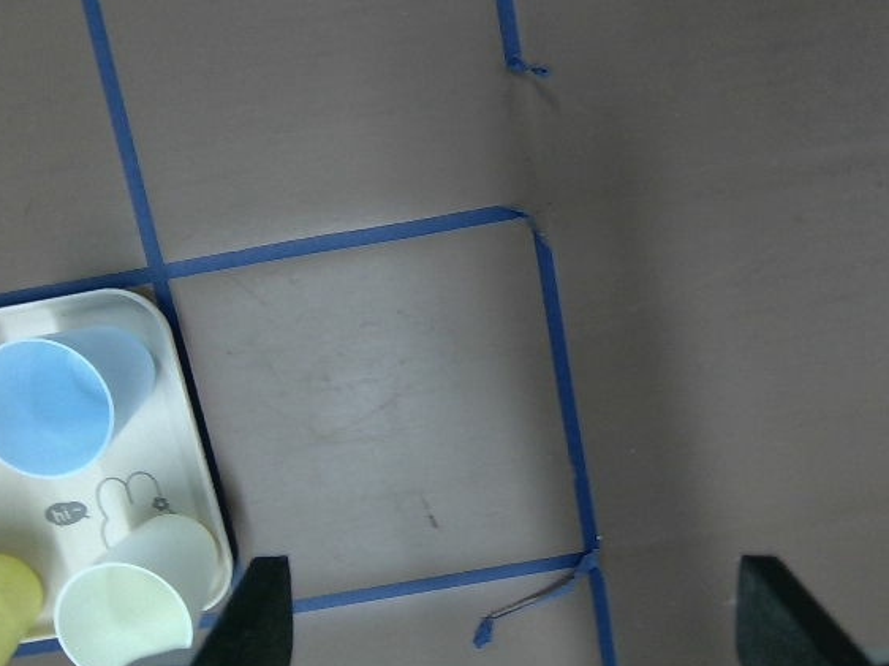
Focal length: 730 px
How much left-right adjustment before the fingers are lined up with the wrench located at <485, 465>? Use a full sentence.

There isn't a wrench in this view.

Point to a pale cup.

<128, 620>

